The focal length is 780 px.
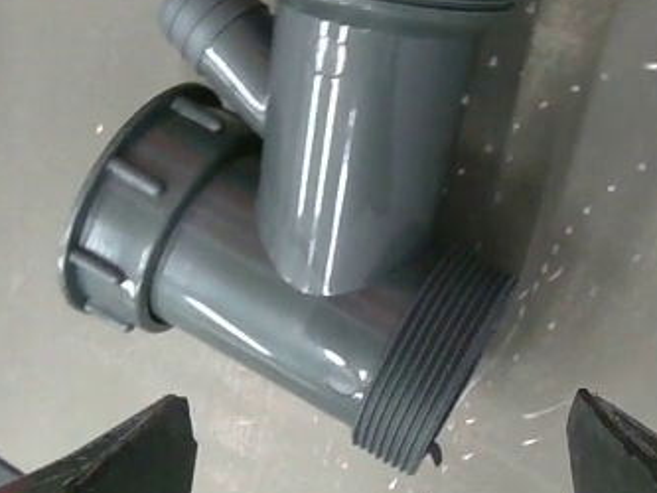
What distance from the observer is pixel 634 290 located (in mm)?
191

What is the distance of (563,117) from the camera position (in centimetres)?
18.6

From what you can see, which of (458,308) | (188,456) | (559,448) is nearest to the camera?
(188,456)

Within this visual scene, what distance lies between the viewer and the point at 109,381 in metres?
0.315

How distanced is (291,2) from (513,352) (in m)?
0.115

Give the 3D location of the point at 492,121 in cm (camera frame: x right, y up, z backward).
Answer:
(4.2, 3.2, -19.6)

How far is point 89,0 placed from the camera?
0.819 feet

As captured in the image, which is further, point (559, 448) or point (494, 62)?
point (559, 448)

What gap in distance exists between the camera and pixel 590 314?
19.9 cm

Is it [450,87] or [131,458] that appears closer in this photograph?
[131,458]

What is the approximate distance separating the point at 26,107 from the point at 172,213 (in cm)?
12.5

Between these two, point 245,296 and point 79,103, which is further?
point 79,103

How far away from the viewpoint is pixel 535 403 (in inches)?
8.56

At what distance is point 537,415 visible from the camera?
21.8cm

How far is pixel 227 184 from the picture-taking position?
0.617 feet

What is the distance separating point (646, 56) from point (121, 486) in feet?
0.463

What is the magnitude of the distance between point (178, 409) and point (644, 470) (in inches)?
3.15

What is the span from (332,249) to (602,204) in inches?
2.75

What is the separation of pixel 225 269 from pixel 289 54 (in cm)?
5.2

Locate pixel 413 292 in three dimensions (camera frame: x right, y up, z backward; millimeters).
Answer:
(19, -11, -174)

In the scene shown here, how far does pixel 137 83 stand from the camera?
0.826 ft

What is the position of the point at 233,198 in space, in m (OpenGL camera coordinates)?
(-0.022, 0.011, -0.187)

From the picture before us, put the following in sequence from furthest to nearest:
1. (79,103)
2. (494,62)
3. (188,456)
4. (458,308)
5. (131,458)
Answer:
1. (79,103)
2. (494,62)
3. (458,308)
4. (188,456)
5. (131,458)
